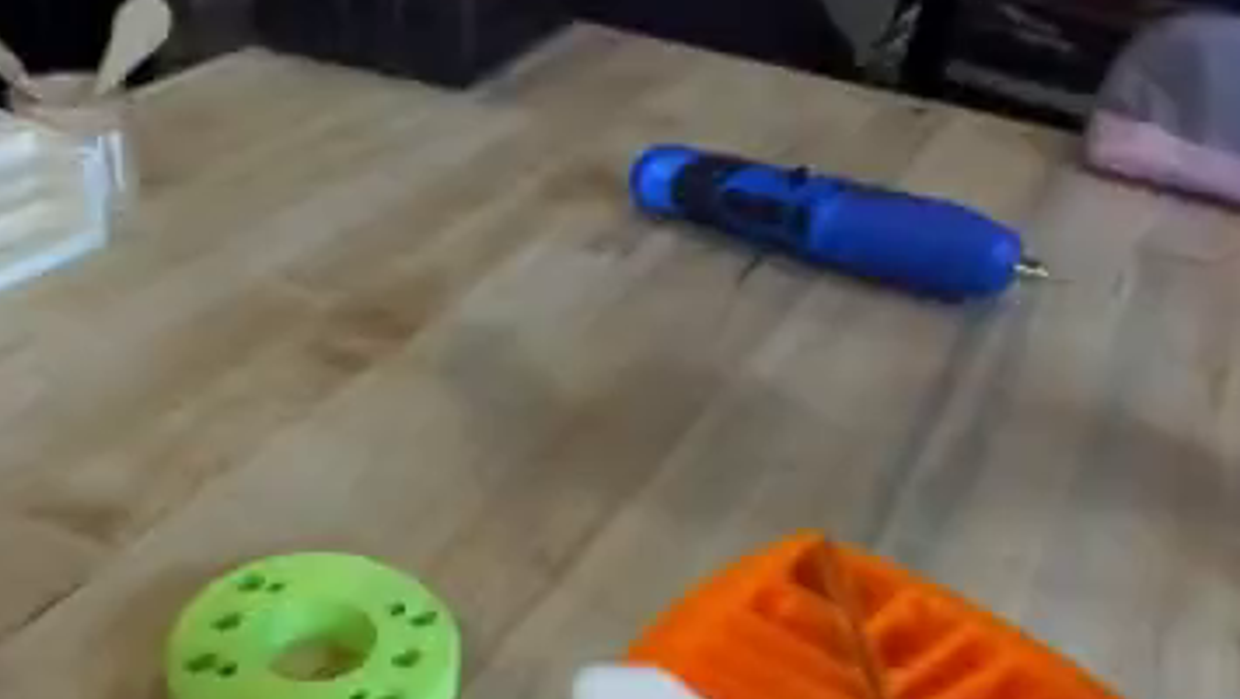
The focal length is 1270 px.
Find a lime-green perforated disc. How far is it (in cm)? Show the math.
Pixel: (312, 641)
Opposite edges: (169, 669), (459, 669)
Span in pixels = 459 − 169 = 290 px
Real span ≈ 8.7 cm
Distance = focal length × real span / span in pixels = 1270 × 8.7 / 290 = 38.1 cm
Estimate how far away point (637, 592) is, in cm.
45.4
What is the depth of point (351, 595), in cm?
40.9
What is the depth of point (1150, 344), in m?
0.642
